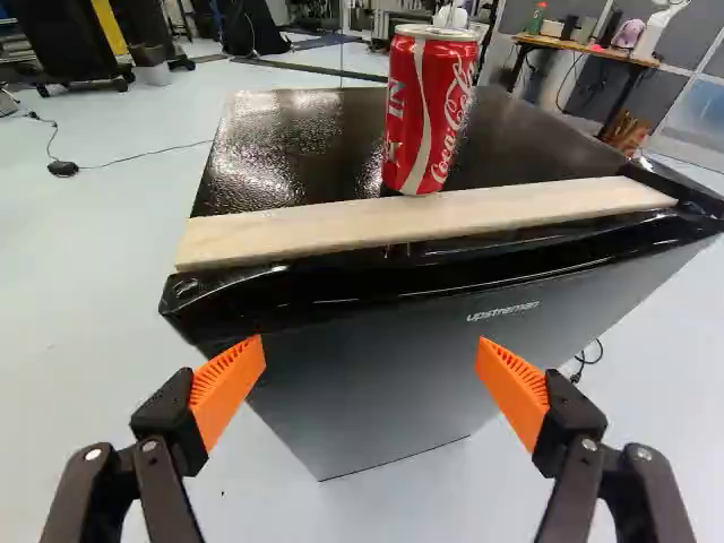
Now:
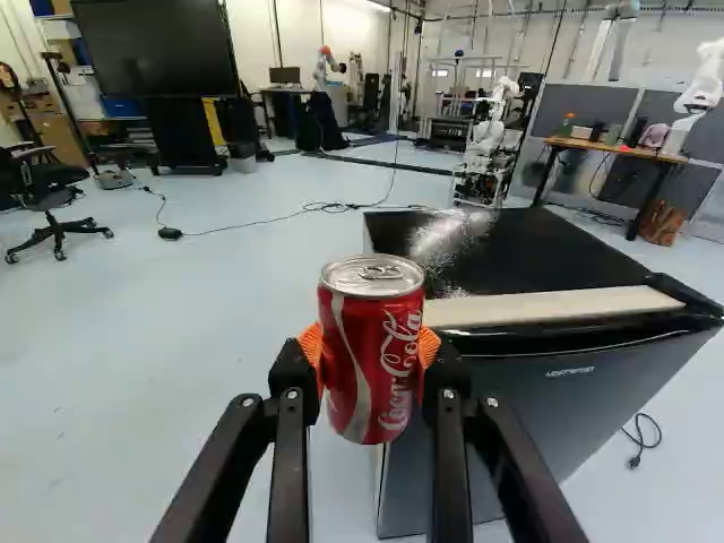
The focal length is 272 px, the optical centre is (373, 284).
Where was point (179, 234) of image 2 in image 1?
[74, 168]
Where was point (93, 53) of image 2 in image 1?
out of view
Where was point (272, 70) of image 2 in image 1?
out of view
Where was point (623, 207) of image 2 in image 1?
[588, 121]
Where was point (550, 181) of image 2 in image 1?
[516, 90]
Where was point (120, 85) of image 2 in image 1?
out of view
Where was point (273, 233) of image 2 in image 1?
[194, 160]
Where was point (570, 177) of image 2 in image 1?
[538, 83]
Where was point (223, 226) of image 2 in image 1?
[130, 155]
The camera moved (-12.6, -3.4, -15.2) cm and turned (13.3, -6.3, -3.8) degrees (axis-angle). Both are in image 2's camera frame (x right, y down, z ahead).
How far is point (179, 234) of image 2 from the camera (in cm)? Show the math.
Match in image 1: (74, 168)
Lens distortion: too large to triangulate
Depth ≈ 215.9 cm
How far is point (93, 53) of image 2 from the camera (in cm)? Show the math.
Match in image 1: out of view, so can't triangulate
Depth ≈ 268.7 cm
